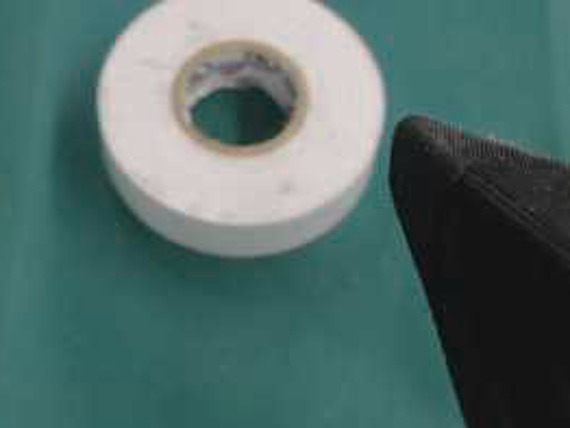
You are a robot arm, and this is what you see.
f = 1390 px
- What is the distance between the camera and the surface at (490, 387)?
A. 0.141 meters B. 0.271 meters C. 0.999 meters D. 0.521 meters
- A
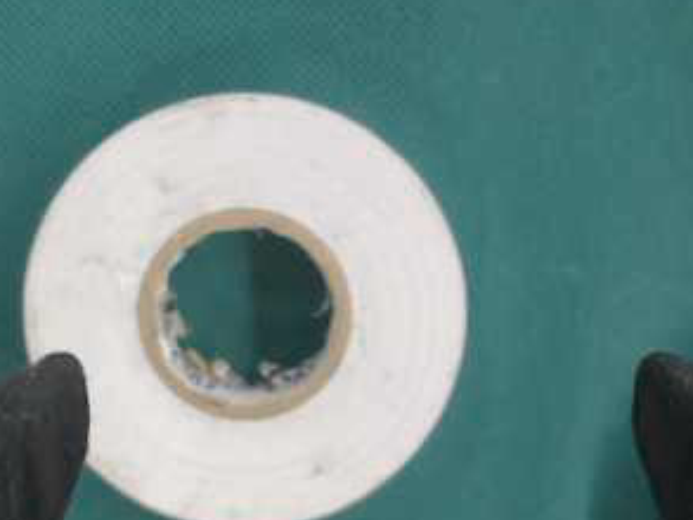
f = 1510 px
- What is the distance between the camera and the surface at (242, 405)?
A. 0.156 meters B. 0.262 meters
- B
